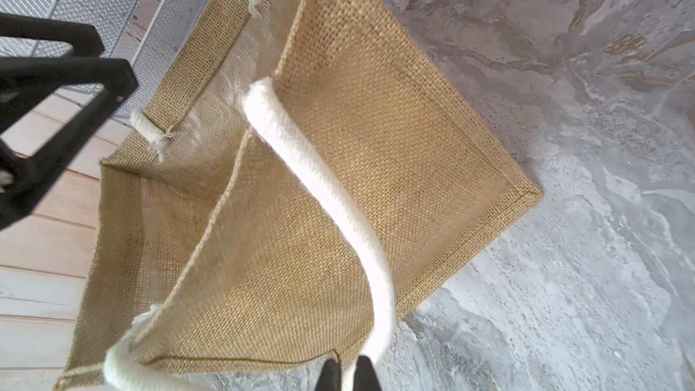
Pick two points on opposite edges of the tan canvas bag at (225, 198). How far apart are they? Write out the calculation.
Real size ≈ 23.1 cm
Edges: (75, 329), (410, 39)
Size in the image = √((410 - 75)² + (329 - 39)²) = 443 px
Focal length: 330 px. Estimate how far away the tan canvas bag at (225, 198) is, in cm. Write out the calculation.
Distance = focal length · real size / size in the image = 330 · 23.1 / 443 = 17.2 cm
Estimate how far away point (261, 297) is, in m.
0.212
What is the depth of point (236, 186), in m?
0.141
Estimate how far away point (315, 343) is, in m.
0.275
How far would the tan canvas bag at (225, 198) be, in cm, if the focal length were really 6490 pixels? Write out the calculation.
Distance = focal length · real size / size in the image = 6490 · 23.1 / 443 = 338.4 cm
